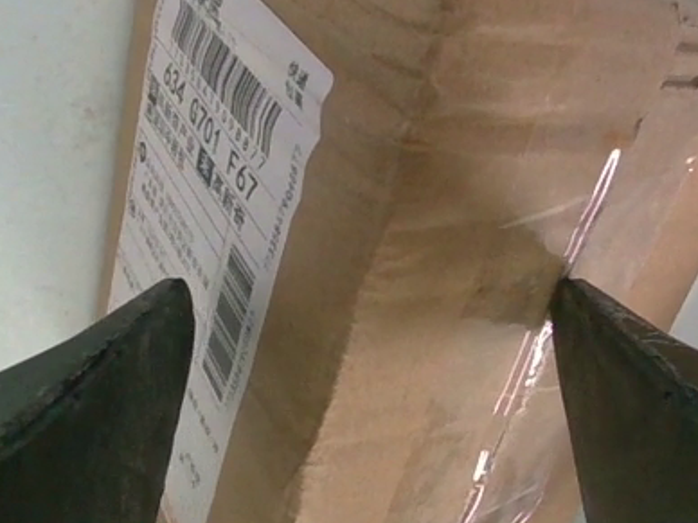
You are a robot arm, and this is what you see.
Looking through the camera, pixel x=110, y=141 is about 21.2 cm away.
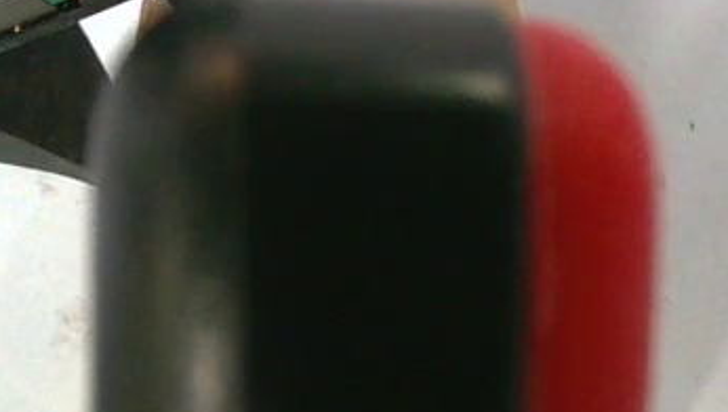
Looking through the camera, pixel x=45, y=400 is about 31.2 cm away.
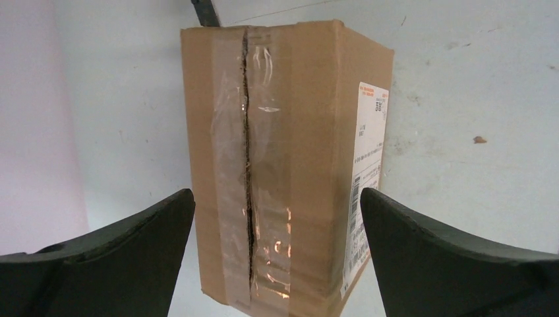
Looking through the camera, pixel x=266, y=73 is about 13.0 cm away.
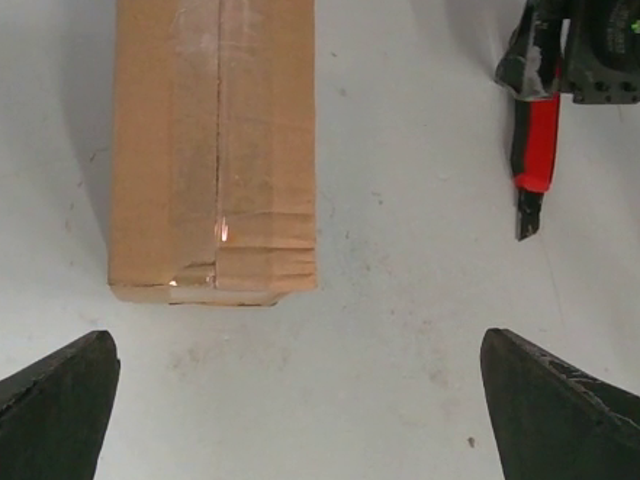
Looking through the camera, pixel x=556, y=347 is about 47.5 cm away.
